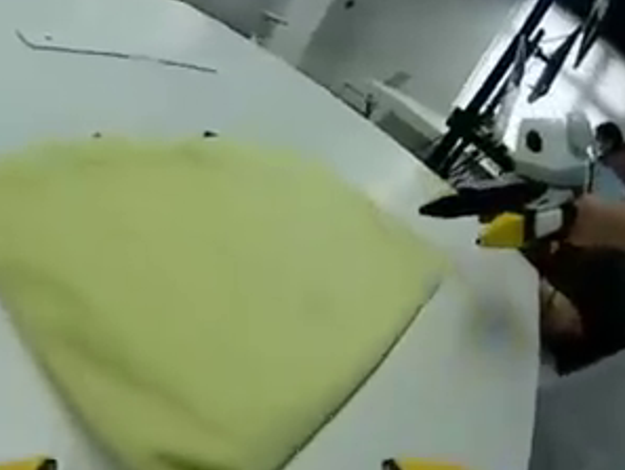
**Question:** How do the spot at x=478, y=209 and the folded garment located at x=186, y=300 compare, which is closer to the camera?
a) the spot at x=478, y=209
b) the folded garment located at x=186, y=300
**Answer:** b

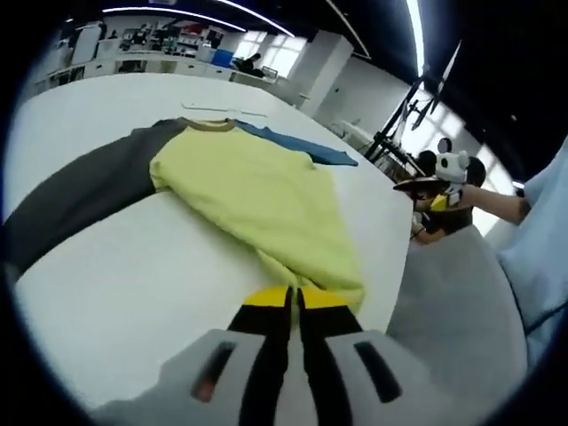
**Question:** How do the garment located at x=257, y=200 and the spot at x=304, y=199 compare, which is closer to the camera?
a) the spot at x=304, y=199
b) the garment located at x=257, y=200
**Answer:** b

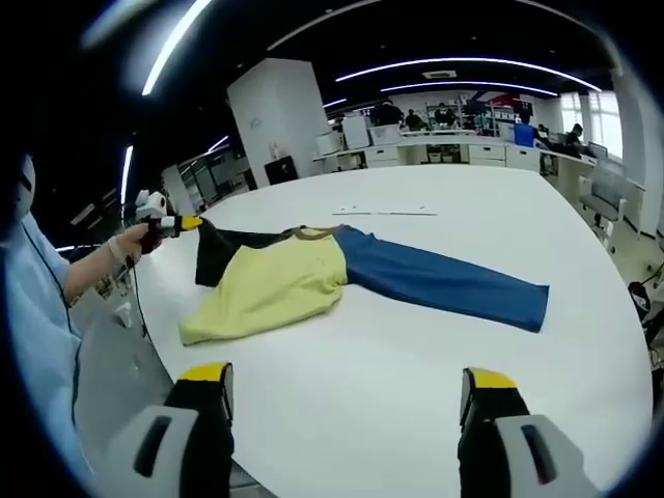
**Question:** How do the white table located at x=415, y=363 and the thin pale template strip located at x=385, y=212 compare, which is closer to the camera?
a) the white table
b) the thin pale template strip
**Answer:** a

